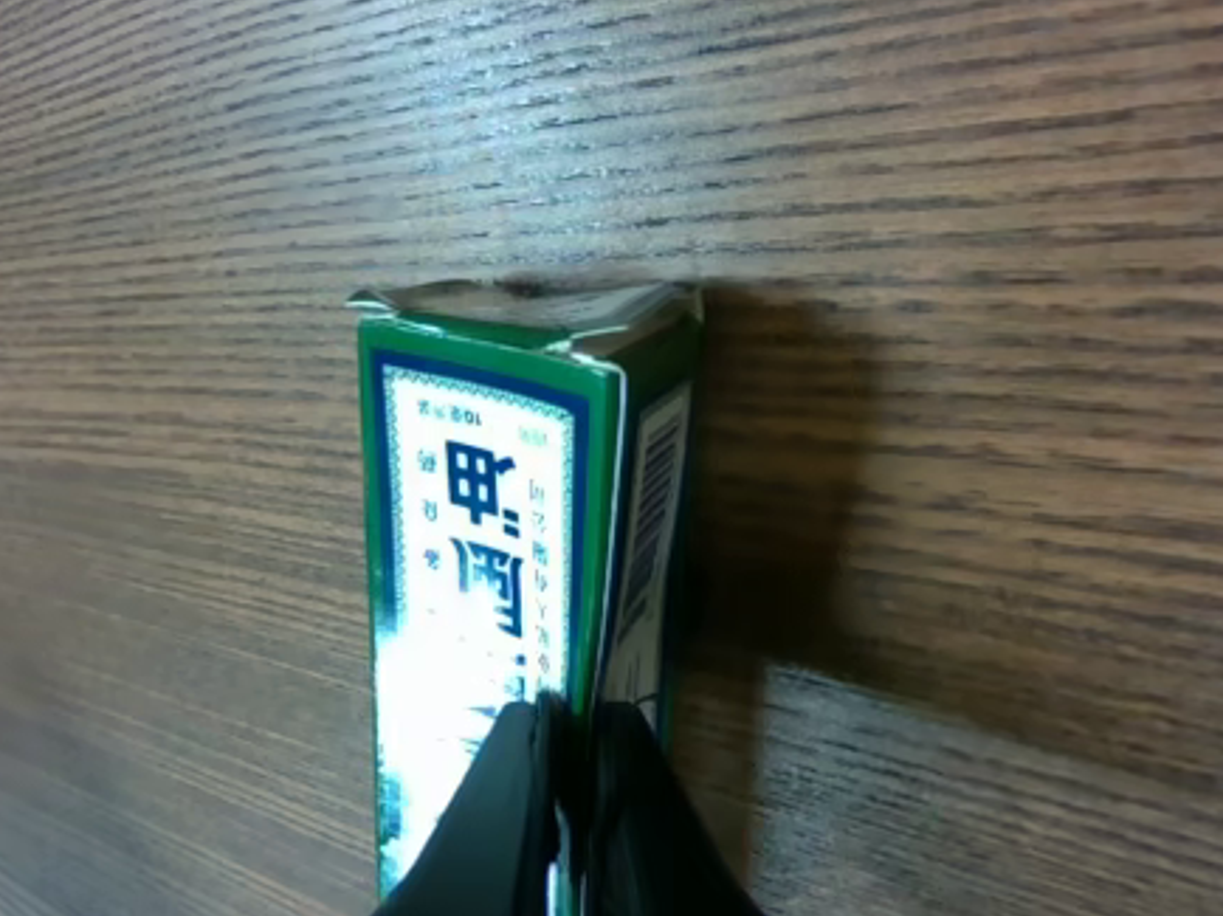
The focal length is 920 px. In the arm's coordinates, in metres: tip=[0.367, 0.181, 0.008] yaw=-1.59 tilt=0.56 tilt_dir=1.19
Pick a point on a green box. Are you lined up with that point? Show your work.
Green box: pixel (500, 539)
Where the gripper would land: (653, 666)
Error right in the image ≈ -0.005 m
Error up in the image ≈ 0.023 m
Image right, in the arm's axes = (cos(yaw), sin(yaw)) = (cos(-1.59), sin(-1.59)) = (-0.019, -1.000)
Image up, in the arm's axes = (-sin(yaw), cos(yaw)) = (1.000, -0.019)
Move = error right × image right + error up × image up = -0.005 × (-0.019, -1.000) + 0.023 × (1.000, -0.019) = (0.023, 0.005) m
Target = tip + move = (0.367, 0.181) + (0.023, 0.005) = (0.390, 0.186) m
Length of the move = √(0.023² + 0.005²) = 0.024 m
Lined up (within 0.02 m)? 0.024 ≥ 0.02, so no
